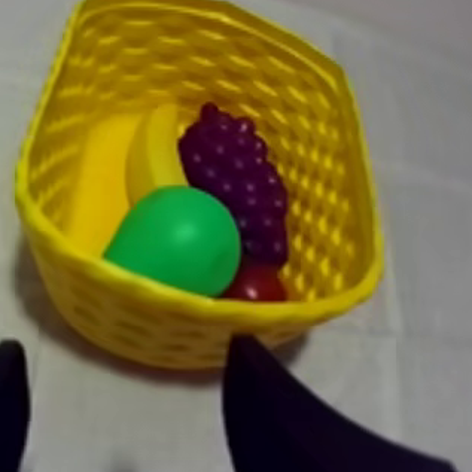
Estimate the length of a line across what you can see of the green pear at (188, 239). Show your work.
Actual size ~ 6.1 cm
Edge pixels: (126, 216), (239, 258)
Size in pixels = sqrt((239 - 126)**2 + (258 - 216)**2) = 121 px
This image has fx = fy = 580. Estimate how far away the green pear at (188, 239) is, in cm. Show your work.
Depth = focal length * actual size / size in pixels = 580 * 6.1 / 121 = 29.2 cm
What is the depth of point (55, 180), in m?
0.322
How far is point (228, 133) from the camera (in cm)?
37.0
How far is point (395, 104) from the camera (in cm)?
51.5
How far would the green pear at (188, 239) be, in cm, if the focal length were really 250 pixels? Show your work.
Depth = focal length * actual size / size in pixels = 250 * 6.1 / 121 = 12.6 cm
